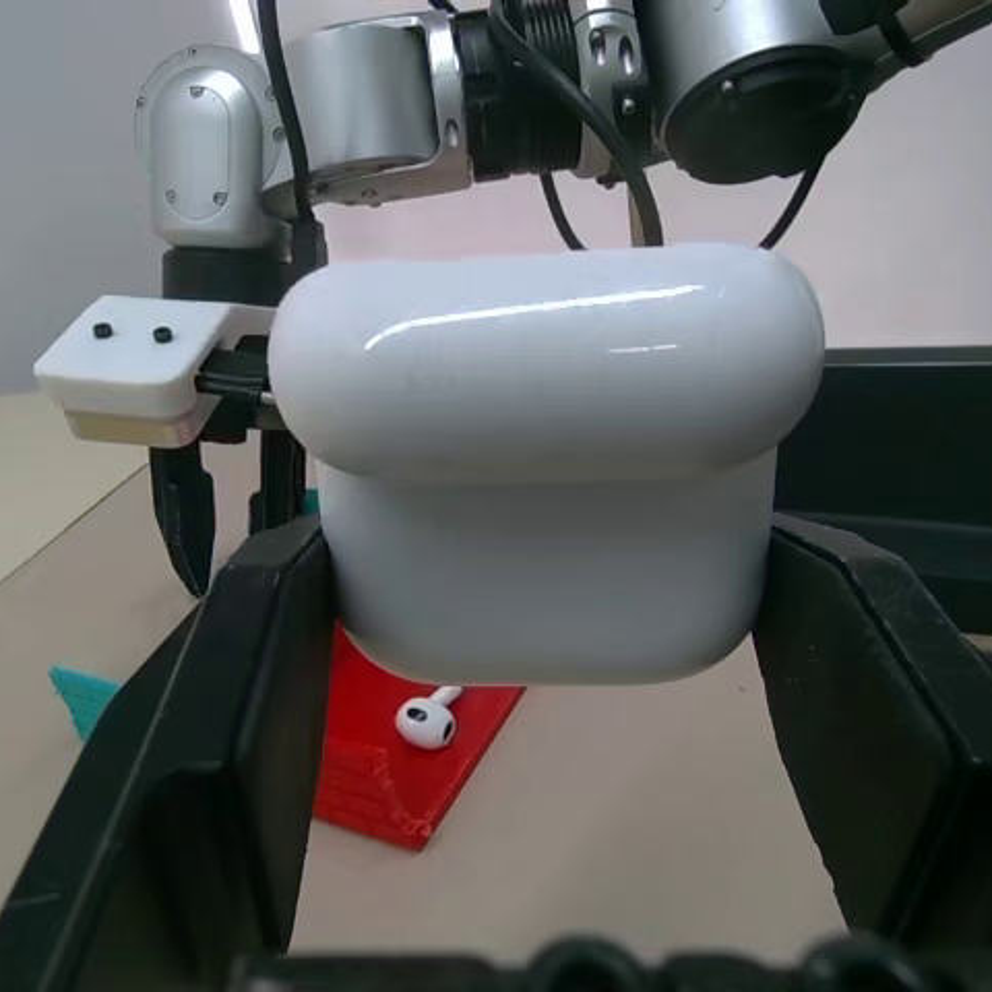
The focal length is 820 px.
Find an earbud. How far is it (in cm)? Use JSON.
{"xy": [426, 722], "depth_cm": 24.4}
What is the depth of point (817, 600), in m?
0.079
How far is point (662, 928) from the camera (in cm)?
17.3
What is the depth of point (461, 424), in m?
0.075
